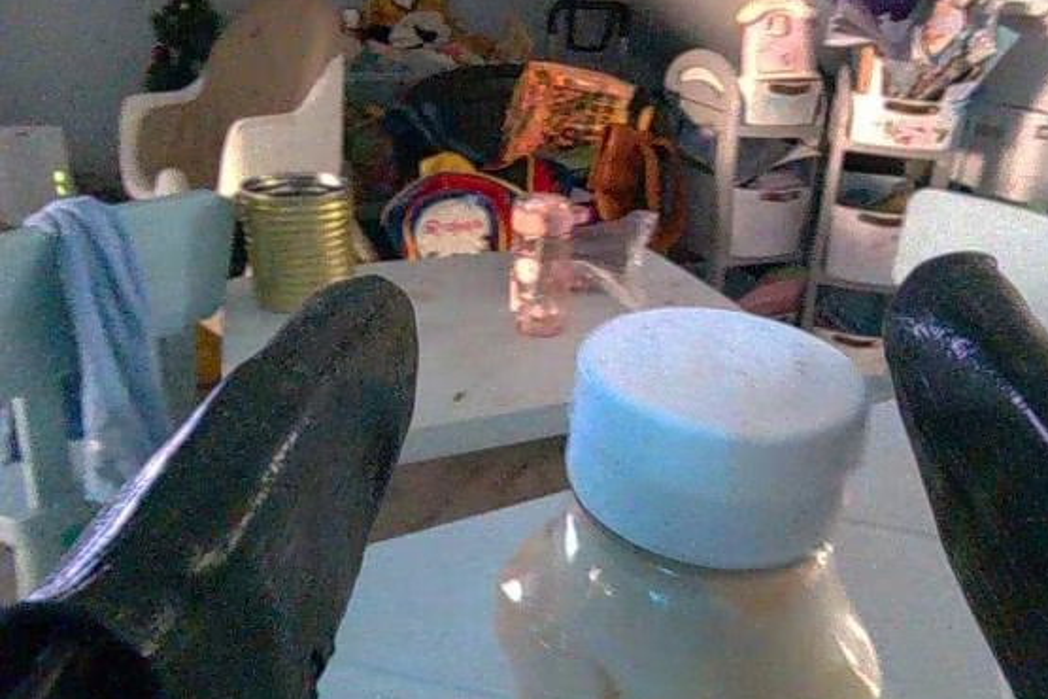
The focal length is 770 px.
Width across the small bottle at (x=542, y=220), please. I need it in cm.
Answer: roughly 7.7 centimeters
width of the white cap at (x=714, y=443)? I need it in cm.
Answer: roughly 3.3 centimeters
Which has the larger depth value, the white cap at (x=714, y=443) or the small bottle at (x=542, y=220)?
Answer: the small bottle
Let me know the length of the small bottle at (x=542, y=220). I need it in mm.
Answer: roughly 188 millimeters
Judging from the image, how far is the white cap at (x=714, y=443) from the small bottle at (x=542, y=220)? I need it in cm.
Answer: roughly 90.6 centimeters
